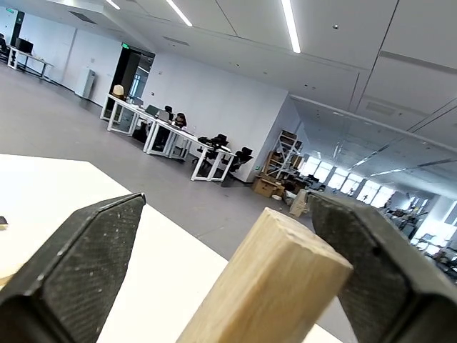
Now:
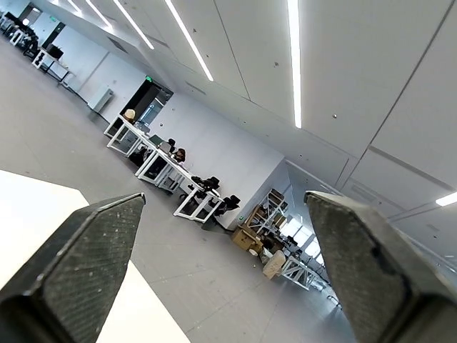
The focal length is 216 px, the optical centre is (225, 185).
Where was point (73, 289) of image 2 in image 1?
on the gripper
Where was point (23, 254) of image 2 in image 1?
[54, 217]
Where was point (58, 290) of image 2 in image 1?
on the gripper
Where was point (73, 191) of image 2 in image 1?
[84, 163]
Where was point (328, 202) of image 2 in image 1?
on the gripper
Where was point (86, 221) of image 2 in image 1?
on the gripper
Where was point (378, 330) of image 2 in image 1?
on the gripper
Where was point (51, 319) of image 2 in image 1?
on the gripper
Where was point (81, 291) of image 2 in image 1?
on the gripper
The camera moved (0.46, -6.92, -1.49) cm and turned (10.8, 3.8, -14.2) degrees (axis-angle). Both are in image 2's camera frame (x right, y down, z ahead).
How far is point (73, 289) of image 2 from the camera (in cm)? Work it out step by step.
In image 1: it moves with the camera, so can't triangulate
Depth ≈ 5.5 cm
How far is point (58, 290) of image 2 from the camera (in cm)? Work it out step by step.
In image 1: it moves with the camera, so can't triangulate
Depth ≈ 5.0 cm
